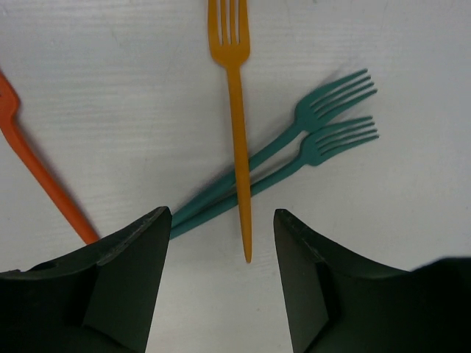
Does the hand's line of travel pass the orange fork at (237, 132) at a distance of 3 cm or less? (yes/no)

yes

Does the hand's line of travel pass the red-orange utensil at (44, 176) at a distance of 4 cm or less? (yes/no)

no

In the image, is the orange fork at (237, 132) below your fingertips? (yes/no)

no

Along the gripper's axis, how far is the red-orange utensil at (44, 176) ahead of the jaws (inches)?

1.0 in

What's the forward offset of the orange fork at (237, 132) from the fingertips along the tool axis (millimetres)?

52 mm

